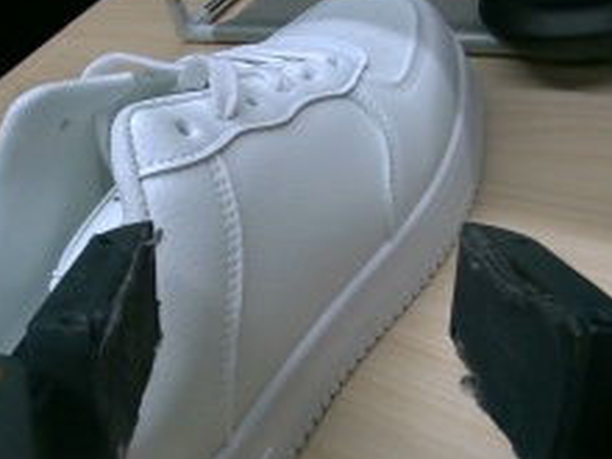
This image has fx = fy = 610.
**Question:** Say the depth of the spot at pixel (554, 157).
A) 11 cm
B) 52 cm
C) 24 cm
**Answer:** C)

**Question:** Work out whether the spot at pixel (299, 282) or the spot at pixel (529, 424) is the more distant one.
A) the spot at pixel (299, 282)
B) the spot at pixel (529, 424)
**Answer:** A)

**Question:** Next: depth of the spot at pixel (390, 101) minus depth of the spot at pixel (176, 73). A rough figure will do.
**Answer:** 4 cm

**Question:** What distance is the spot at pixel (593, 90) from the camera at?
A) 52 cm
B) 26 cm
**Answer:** B)

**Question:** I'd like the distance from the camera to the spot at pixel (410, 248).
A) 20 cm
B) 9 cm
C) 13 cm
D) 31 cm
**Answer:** A)

